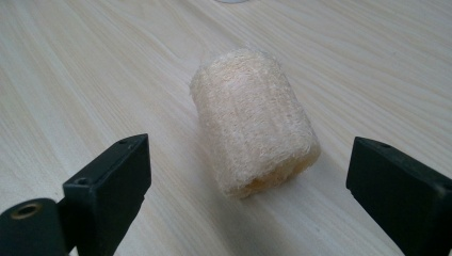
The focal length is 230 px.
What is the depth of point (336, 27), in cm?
24.5
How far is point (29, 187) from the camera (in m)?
0.15
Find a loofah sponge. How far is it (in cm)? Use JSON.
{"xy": [256, 128], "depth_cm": 11.2}
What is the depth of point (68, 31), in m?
0.23
